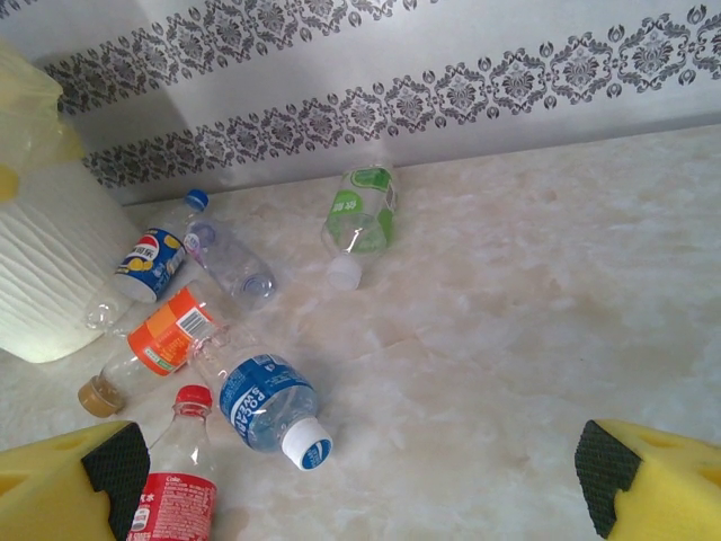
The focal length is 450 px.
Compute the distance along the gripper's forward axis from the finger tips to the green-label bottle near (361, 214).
That'd be 346 mm.
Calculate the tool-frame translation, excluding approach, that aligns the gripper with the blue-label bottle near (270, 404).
Move 64 mm left and 148 mm down.
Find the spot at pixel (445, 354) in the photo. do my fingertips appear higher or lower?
In the photo, the fingertips appear lower than the spot at pixel (445, 354).
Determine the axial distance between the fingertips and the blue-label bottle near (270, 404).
Something like 176 mm.
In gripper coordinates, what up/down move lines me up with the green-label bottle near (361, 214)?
You'd move 63 mm down.
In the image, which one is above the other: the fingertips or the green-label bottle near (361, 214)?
The green-label bottle near (361, 214) appears above the fingertips in the image.
